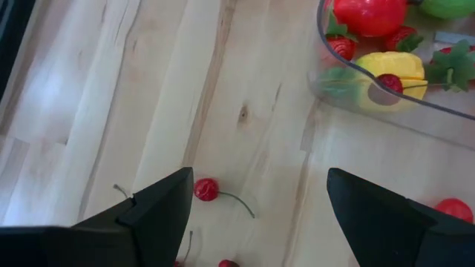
I can touch the loose red cherry @ (206, 190) with my fingertips by moving 40 mm left, 66 mm down and 92 mm forward.
